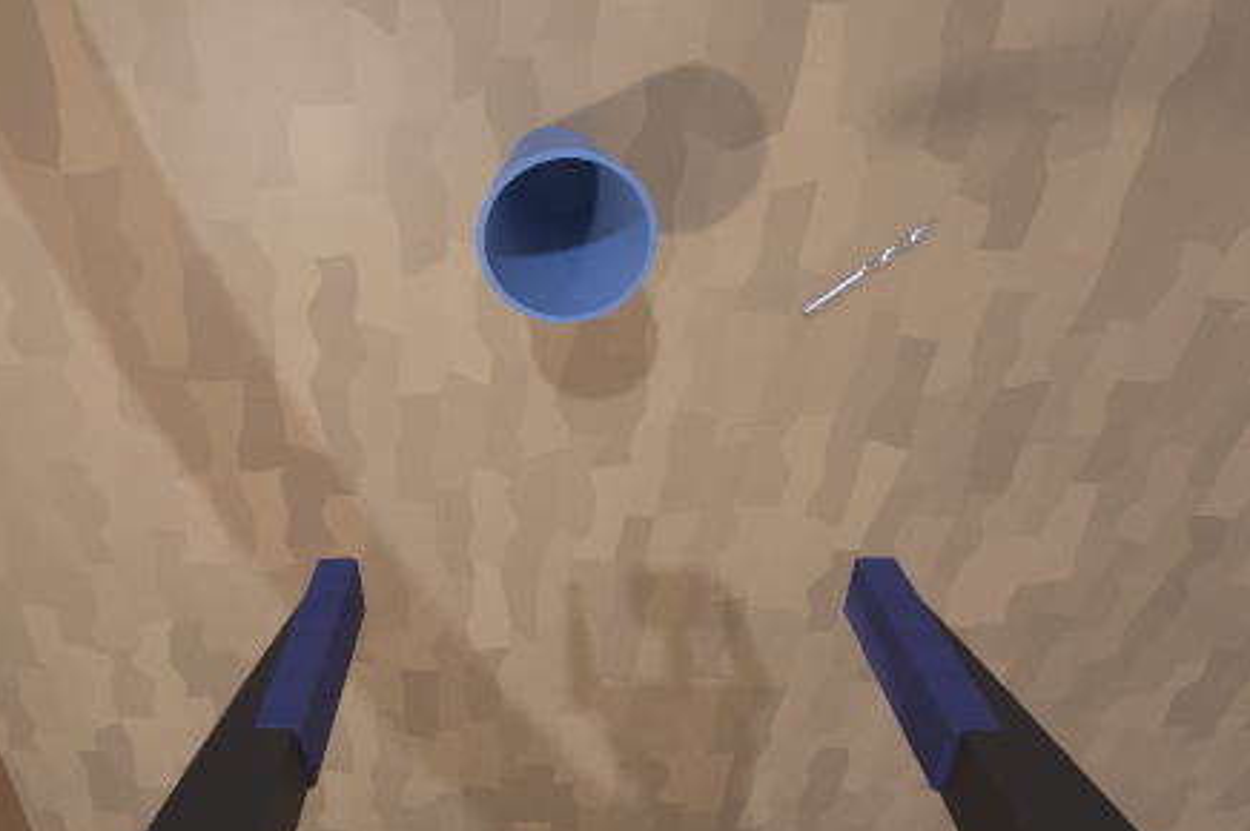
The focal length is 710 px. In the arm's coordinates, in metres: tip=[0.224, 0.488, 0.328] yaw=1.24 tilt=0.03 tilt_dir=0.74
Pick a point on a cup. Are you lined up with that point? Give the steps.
Cup: pixel (566, 230)
Spot straight below the gripper: (545, 183)
Error right in the picture ≈ 0.010 m
Error up in the picture ≈ -0.019 m
Picture right, in the arm's axes = (cos(yaw), sin(yaw)) = (cos(1.24), sin(1.24)) = (0.325, 0.946)
Picture up, in the arm's axes = (-sin(yaw), cos(yaw)) = (-0.946, 0.325)
Move = error right · picture right + error up · picture up = 0.010 · (0.325, 0.946) + (-0.019) · (-0.946, 0.325) = (0.021, 0.003) m
New position = tip + move = (0.224, 0.488) + (0.021, 0.003) = (0.245, 0.491) m
Length of the move = √(0.021² + 0.003²) = 0.021 m
Lined up (within 0.02 m)? 0.021 ≥ 0.02, so no
